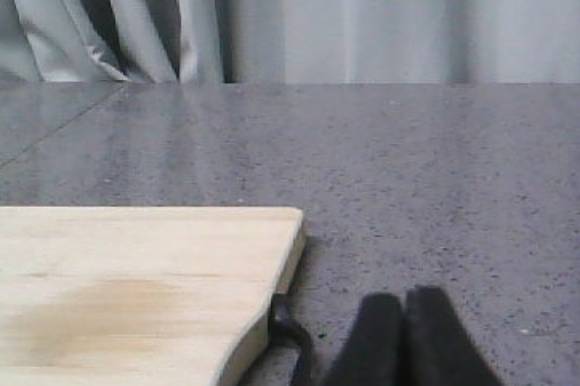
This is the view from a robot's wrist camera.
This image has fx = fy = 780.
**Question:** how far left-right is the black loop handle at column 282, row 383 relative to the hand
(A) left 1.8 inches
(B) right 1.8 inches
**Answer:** (A) left 1.8 inches

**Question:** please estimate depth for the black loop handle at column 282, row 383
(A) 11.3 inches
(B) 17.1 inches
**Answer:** (A) 11.3 inches

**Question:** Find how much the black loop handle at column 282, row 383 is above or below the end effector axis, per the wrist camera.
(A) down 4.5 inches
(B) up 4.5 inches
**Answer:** (A) down 4.5 inches

